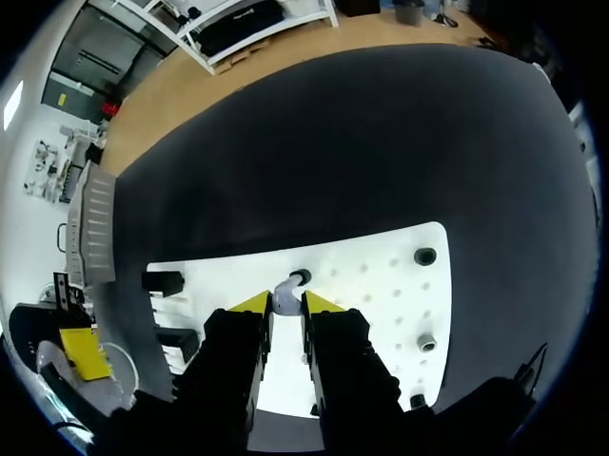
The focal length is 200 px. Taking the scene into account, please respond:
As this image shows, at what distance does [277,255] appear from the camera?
0.140 m

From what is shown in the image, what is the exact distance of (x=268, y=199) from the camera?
0.155 m

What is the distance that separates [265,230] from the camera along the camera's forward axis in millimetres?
153

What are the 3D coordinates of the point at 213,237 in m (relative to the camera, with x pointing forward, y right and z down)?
(0.171, -0.071, 0.015)

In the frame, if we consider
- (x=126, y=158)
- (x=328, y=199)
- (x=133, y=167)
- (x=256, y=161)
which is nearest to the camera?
(x=328, y=199)

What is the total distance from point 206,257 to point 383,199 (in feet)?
0.511

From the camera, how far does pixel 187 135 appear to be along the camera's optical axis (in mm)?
207

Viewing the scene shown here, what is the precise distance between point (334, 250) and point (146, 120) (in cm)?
272.0

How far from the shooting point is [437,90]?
11.3 centimetres

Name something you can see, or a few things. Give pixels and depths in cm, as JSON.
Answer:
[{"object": "earbud", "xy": [284, 295], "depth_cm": 9.5}]

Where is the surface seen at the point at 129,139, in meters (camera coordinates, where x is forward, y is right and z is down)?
(1.848, -2.167, -1.091)

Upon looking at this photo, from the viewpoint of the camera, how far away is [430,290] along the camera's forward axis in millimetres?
102

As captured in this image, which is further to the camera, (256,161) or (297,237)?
(256,161)

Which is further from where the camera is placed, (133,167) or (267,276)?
(133,167)

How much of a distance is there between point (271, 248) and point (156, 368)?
29.8 centimetres

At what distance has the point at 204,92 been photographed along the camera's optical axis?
1369 millimetres

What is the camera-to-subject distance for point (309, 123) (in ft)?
0.494

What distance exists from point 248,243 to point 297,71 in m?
0.174
